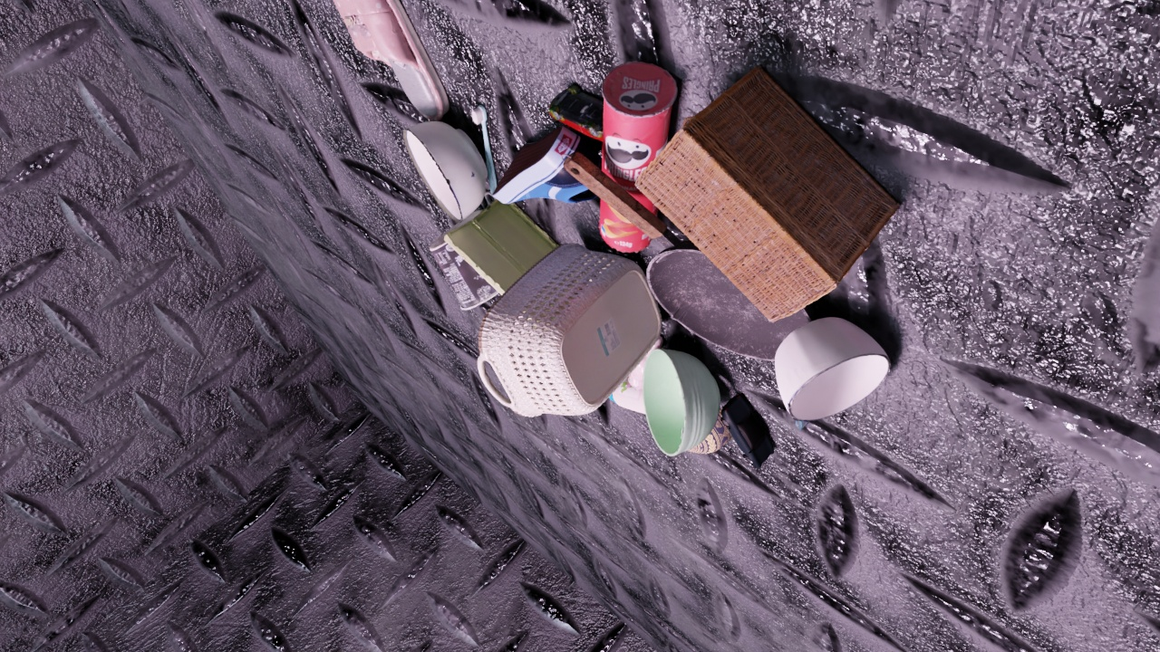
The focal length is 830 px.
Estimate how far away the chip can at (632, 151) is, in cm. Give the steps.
Opposite edges: (646, 62), (612, 248)
Actual size across the view ≈ 20.5 cm
Size in the image = sqrt((646 - 612)^2 + (248 - 62)^2) = 189 px
Distance = focal length * actual size / size in the image = 830 * 20.5 / 189 = 90.0 cm
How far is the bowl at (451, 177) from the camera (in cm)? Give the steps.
Opposite edges: (413, 124), (470, 215)
Actual size across the view ≈ 15.6 cm
Size in the image = sqrt((470 - 413)^2 + (215 - 124)^2) = 107 px
Distance = focal length * actual size / size in the image = 830 * 15.6 / 107 = 121.0 cm
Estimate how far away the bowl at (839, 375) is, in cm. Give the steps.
Opposite edges: (781, 399), (881, 346)
Actual size across the view ≈ 11.8 cm
Size in the image = sqrt((881 - 781)^2 + (399 - 346)^2) = 113 px
Distance = focal length * actual size / size in the image = 830 * 11.8 / 113 = 86.7 cm
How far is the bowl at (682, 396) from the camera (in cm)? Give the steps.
Opposite edges: (675, 350), (675, 456)
Actual size across the view ≈ 14.9 cm
Size in the image = 456 - 350 = 106 px
Distance = focal length * actual size / size in the image = 830 * 14.9 / 106 = 116.7 cm
